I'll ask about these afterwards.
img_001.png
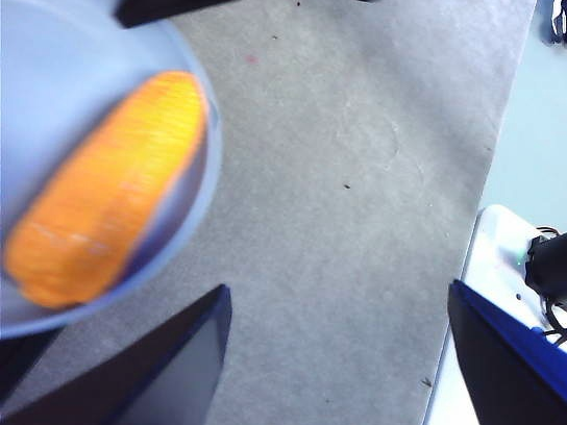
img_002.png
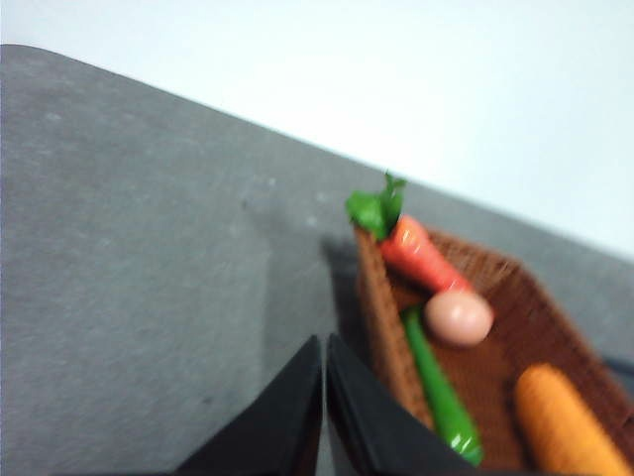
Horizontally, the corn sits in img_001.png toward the left.
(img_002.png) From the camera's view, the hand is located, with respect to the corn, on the left.
